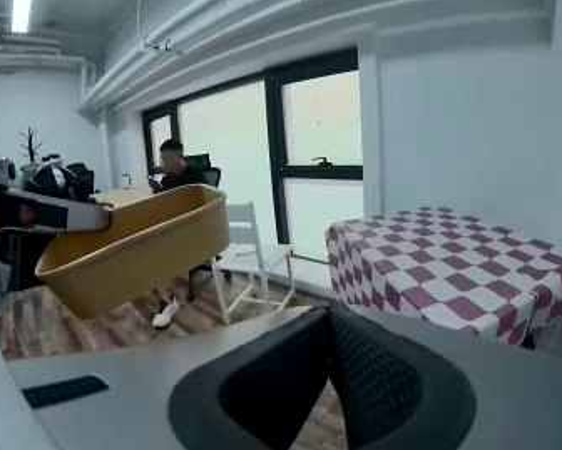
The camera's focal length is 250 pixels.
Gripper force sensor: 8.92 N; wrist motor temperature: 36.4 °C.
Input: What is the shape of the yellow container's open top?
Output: An elongated, rounded rectangle.
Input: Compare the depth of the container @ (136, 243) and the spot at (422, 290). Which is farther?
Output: the spot at (422, 290)
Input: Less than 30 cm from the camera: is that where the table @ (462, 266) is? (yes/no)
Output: no
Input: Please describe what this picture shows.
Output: The picture shows a room with a wood-look floor in which a yellow container is held up near a white chair, with a table under a checked cloth to the right and a person seated by the windows in the background.
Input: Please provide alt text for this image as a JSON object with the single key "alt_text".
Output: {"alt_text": "View from a gripper-mounted camera of a room with a raised yellow container, a white chair, a checked tablecloth and a person seated near the windows."}
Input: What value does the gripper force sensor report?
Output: The gripper force sensor reports 8.92 N.
